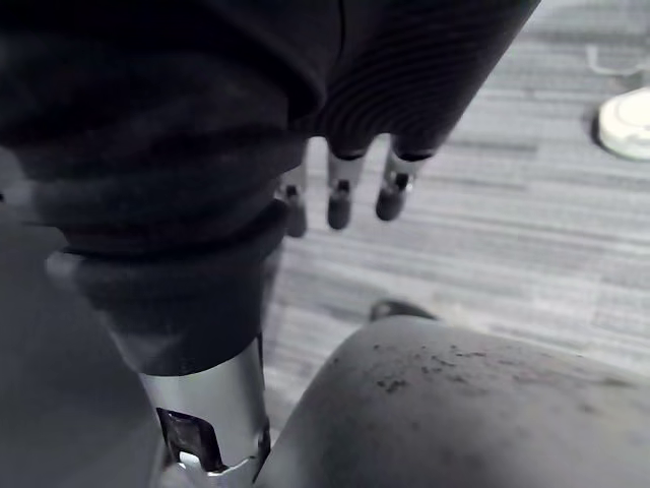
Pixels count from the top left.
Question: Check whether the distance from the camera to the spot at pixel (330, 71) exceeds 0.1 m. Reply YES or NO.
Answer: NO.

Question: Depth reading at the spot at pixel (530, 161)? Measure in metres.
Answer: 0.506 m.

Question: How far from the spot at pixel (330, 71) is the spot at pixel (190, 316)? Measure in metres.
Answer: 0.056 m.

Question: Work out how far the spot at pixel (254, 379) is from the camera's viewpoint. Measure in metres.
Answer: 0.081 m.

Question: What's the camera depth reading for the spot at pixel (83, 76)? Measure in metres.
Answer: 0.038 m.

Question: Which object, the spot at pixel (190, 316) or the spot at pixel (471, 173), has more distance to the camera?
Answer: The spot at pixel (471, 173).

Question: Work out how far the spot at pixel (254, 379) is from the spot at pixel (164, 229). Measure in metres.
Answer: 0.047 m.

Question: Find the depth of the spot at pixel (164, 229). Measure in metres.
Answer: 0.053 m.

